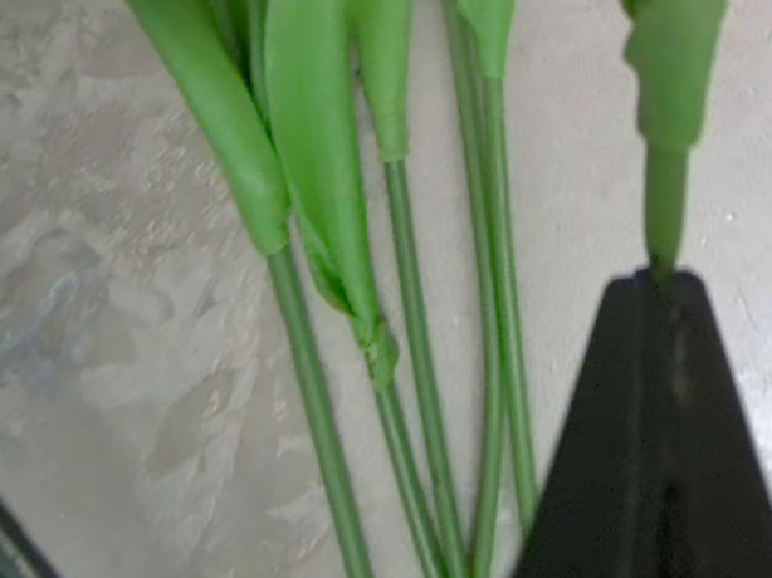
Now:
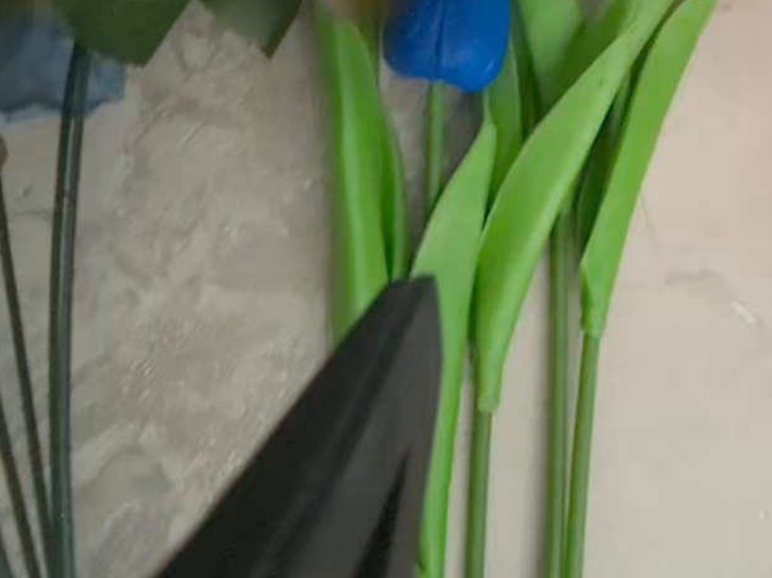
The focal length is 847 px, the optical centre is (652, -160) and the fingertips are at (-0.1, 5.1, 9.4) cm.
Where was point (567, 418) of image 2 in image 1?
[476, 160]
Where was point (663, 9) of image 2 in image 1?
out of view
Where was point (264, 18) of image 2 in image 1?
out of view
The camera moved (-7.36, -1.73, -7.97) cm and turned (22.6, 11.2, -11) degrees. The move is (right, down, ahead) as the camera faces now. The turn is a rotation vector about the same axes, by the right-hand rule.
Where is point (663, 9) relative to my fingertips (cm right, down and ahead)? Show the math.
Same point in image 1: out of view, so can't triangulate
Estimated depth ≈ 25.8 cm
Right of the camera ≈ 0.3 cm
Down from the camera ≈ 4.8 cm
From the fingertips = (right, down, depth) - fingertips = (0.3, 4.8, 25.8) - (-0.1, 5.1, 9.4) = (0.4, -0.3, 16.4) cm
If I closed now, would that point be between the fingertips? no
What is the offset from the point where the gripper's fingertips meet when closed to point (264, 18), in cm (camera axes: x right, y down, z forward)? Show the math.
Same point in image 1: out of view, so can't triangulate
Estimated depth ≈ 24.6 cm
Right of the camera ≈ -11.2 cm
Down from the camera ≈ 4.8 cm
From the fingertips = (right, down, depth) - fingertips = (-11.2, 4.8, 24.6) - (-0.1, 5.1, 9.4) = (-11.1, -0.3, 15.2) cm
If I closed now, would that point be between the fingertips? no
